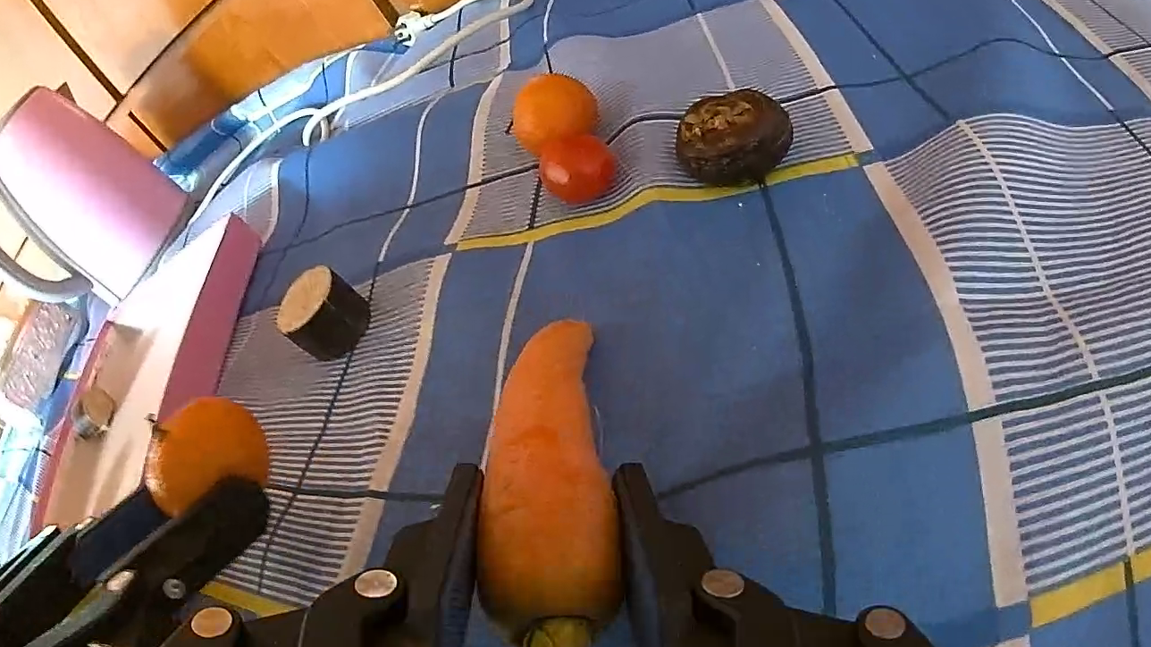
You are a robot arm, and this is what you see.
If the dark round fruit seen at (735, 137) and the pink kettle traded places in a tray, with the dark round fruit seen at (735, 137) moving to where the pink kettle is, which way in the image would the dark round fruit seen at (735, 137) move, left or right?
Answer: Left
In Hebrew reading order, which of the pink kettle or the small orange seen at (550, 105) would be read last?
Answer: The pink kettle
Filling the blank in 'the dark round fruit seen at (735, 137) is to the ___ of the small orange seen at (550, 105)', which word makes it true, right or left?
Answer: Right
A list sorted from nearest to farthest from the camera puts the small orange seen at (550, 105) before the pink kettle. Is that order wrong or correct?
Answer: Correct
